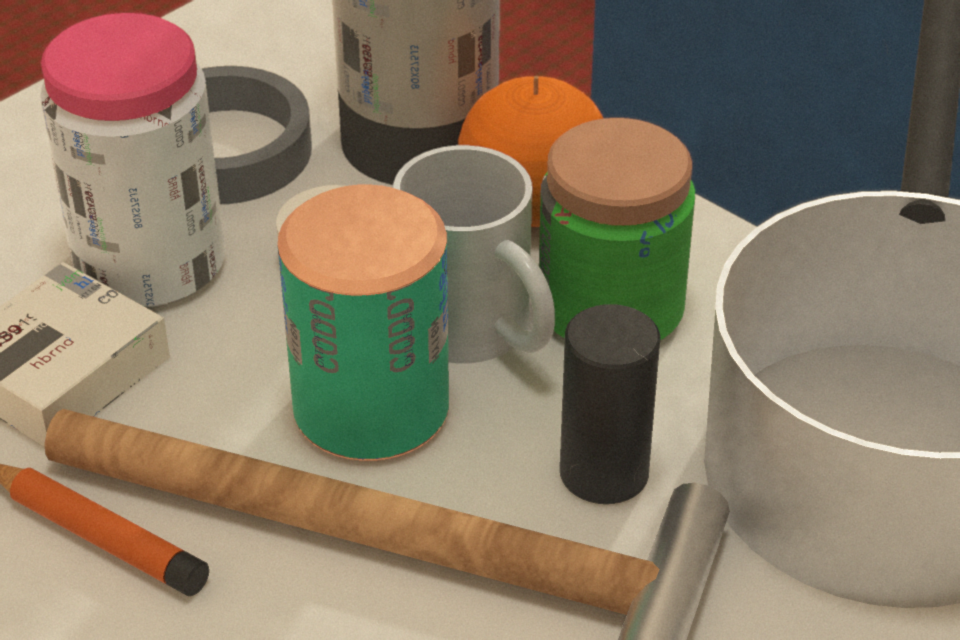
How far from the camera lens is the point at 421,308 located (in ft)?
2.729

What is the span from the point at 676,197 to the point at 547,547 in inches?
7.13

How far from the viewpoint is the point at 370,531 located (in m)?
0.829

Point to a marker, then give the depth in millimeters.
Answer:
(106, 529), 834 millimeters

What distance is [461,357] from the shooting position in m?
0.931

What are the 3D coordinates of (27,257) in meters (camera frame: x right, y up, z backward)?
(-0.235, 0.032, -0.994)

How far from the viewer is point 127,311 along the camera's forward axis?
0.921m

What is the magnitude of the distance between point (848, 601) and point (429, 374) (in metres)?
0.209

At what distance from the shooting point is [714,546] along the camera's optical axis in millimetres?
824

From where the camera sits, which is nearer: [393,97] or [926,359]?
[926,359]

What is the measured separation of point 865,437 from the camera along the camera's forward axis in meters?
0.891

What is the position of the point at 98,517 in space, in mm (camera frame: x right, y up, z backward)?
(-167, -86, -838)

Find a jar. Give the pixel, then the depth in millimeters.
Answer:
(617, 221), 881 millimeters

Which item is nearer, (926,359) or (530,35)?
(926,359)

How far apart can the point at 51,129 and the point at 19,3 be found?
1.630 metres

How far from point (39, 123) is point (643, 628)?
496mm

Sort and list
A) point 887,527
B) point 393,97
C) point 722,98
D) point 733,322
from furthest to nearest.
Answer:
point 722,98 > point 393,97 > point 733,322 > point 887,527

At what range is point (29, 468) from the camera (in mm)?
861

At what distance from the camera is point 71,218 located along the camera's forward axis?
0.936m
